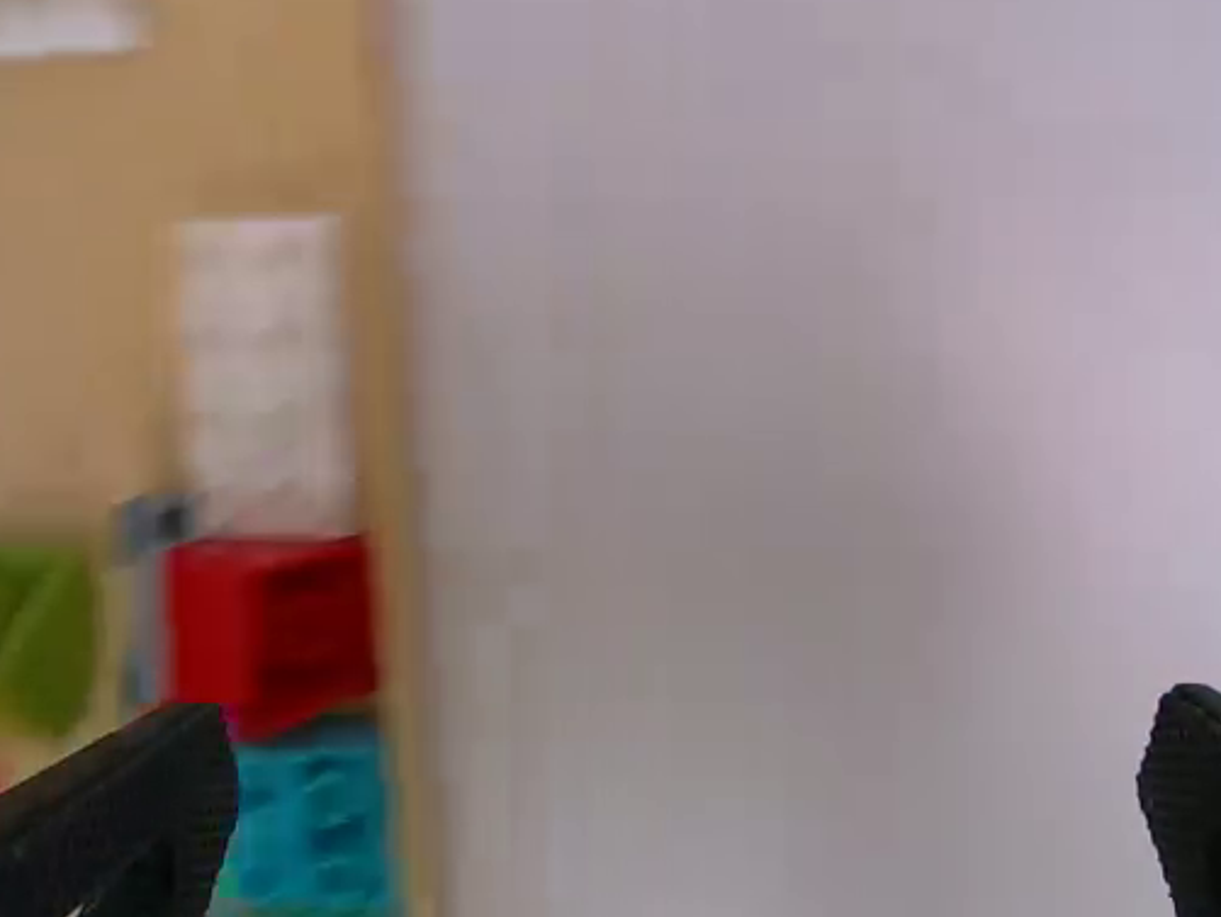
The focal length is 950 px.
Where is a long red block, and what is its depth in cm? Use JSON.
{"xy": [268, 616], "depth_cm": 17.1}
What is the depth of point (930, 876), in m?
0.188
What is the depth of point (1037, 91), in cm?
17.1
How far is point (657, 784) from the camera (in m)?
0.195
